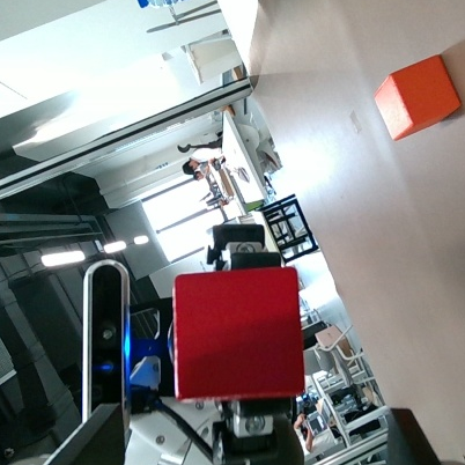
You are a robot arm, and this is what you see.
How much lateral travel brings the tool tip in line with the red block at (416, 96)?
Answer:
4.8 inches to the right
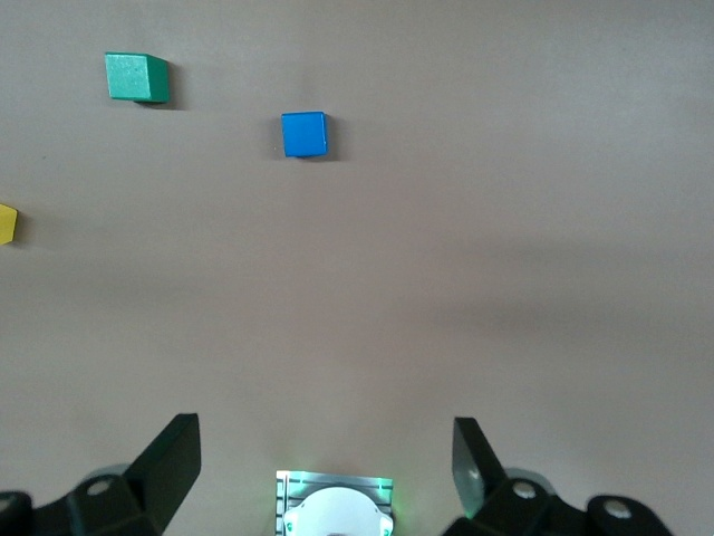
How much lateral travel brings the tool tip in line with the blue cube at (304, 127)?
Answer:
2.0 inches to the left
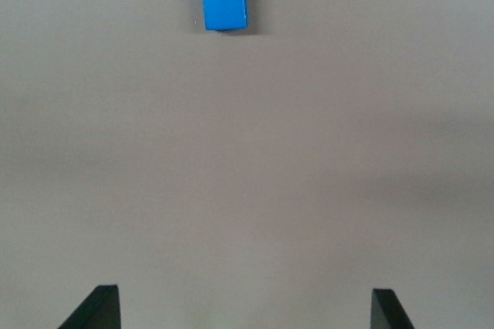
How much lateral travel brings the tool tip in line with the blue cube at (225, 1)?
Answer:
1.9 inches to the left
